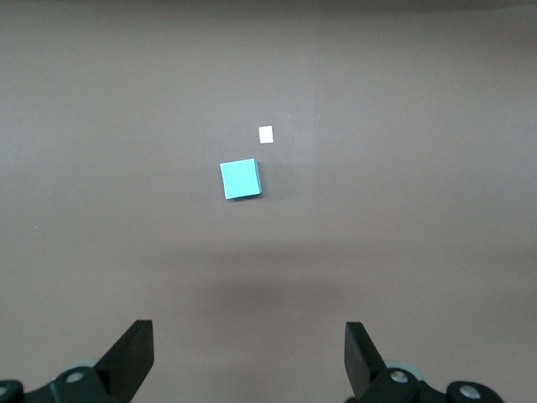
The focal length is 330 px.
width (the blue block at pixel <239, 174>) - 6.1 cm.
the blue block at pixel <239, 174> distance from lens - 55.3 cm.
